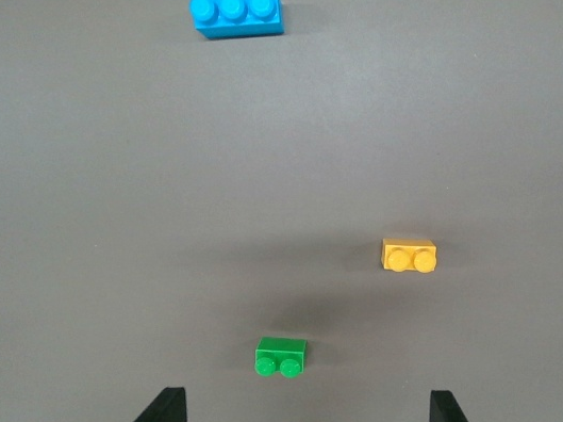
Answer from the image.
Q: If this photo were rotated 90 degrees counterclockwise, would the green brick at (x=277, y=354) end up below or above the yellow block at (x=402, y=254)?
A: Below
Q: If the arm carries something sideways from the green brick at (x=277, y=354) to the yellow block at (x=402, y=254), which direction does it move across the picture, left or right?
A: Right
